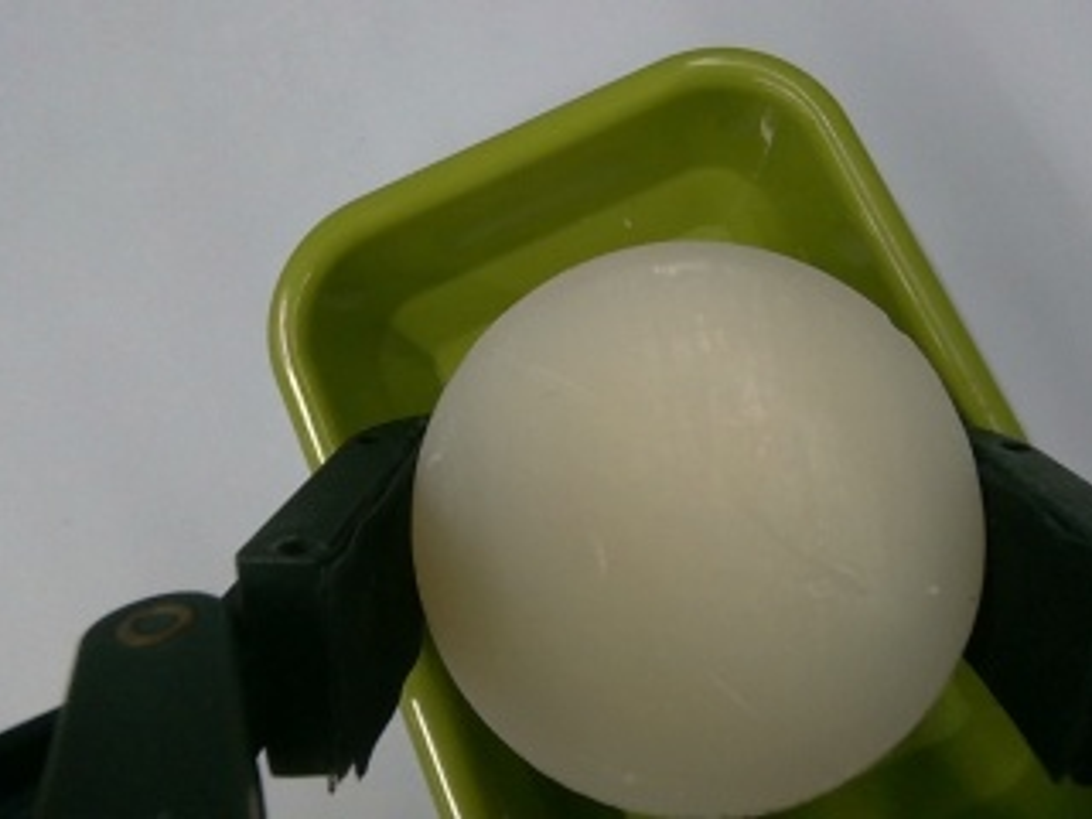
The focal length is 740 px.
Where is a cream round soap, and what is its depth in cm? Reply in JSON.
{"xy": [701, 516], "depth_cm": 7.1}
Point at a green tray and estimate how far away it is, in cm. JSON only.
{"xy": [704, 148], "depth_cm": 12.2}
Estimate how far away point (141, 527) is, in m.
0.144
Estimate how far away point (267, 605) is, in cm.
6.4
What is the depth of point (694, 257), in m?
0.077
